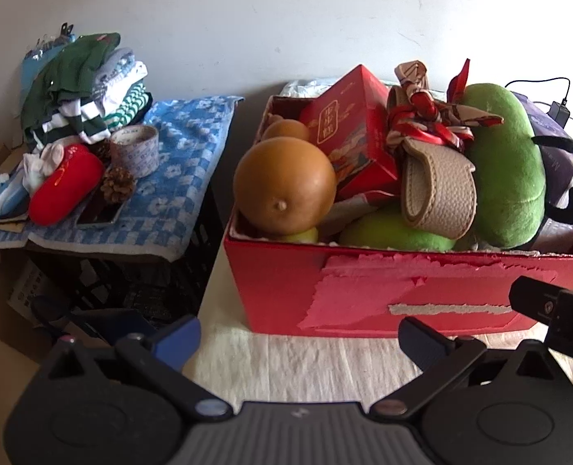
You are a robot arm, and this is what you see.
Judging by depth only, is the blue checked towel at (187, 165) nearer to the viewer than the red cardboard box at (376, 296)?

no

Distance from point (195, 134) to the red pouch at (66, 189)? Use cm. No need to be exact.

Approximately 24 cm.

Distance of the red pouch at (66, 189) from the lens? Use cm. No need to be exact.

About 37 cm.

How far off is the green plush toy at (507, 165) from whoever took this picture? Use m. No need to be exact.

0.15 m or so.

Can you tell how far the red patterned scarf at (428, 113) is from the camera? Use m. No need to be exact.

It's roughly 0.17 m from the lens.

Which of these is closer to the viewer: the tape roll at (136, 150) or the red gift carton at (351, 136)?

The red gift carton, by the look of it.

